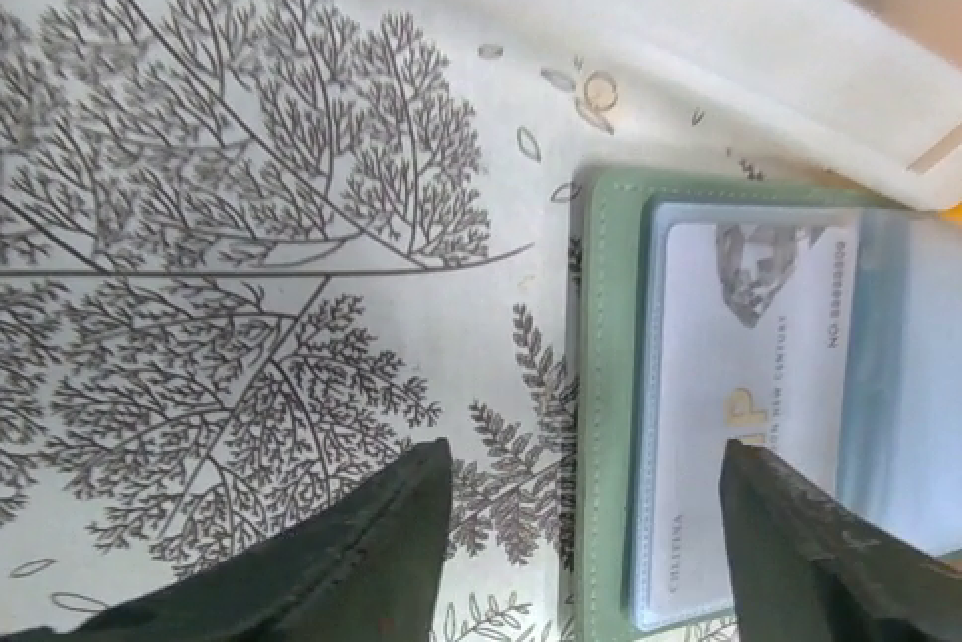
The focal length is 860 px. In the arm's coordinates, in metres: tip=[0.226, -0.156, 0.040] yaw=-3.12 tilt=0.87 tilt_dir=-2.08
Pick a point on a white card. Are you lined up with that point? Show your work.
White card: at (750, 326)
Spot straight below the gripper: (519, 429)
Offset right in the image ≈ 0.052 m
Offset up in the image ≈ 0.018 m
Image right, in the arm's axes = (cos(yaw), sin(yaw)) = (cos(-3.12), sin(-3.12)) = (-1.000, -0.022)
Image up, in the arm's axes = (-sin(yaw), cos(yaw)) = (0.022, -1.000)
Move = offset right * image right + offset up * image up = 0.052 * (-1.000, -0.022) + 0.018 * (0.022, -1.000) = (-0.052, -0.019) m
Target = tip + move = (0.226, -0.156) + (-0.052, -0.019) = (0.174, -0.175) m
Distance to move = sqrt((-0.052)^2 + (-0.019)^2) = 0.055 m
Lined up (within 0.02 m)? 0.055 >= 0.02, so no
